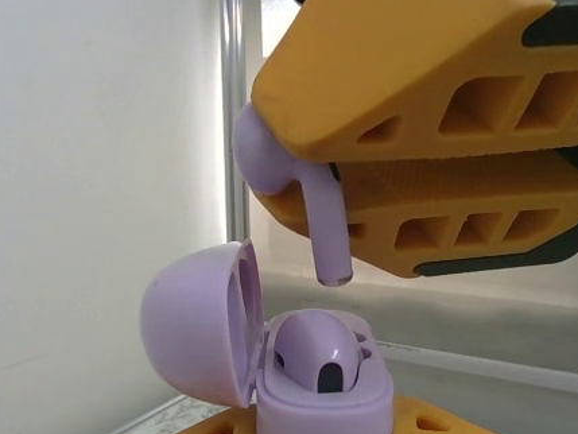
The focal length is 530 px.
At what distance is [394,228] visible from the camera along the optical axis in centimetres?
9.6

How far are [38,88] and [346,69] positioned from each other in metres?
0.694

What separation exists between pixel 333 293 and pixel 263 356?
34.07 inches

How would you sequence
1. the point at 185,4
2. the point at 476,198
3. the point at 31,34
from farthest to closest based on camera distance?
the point at 185,4, the point at 31,34, the point at 476,198

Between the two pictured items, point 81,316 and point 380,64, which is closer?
point 380,64

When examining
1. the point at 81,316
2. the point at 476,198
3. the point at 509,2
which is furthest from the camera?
the point at 81,316

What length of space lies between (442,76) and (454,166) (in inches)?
1.33

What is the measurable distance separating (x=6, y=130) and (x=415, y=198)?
2.179 feet

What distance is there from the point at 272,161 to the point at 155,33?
0.808 meters

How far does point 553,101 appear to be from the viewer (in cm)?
7.8

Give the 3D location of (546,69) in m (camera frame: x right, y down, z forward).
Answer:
(0.035, -0.020, 0.070)

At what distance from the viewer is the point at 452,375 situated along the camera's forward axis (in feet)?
2.703

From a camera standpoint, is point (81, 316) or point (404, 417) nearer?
point (404, 417)

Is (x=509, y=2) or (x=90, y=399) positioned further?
(x=90, y=399)

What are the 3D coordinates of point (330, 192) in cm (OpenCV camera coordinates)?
(0.7, -0.4, 8.3)

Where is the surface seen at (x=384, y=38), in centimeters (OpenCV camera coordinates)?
(1.3, -2.4, 7.2)

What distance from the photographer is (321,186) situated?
0.271ft

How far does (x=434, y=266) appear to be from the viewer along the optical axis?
107mm

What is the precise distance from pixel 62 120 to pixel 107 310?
272 mm

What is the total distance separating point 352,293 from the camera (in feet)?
3.008

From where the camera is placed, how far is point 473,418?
810mm

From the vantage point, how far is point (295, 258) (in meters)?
0.971

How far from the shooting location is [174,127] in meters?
0.861
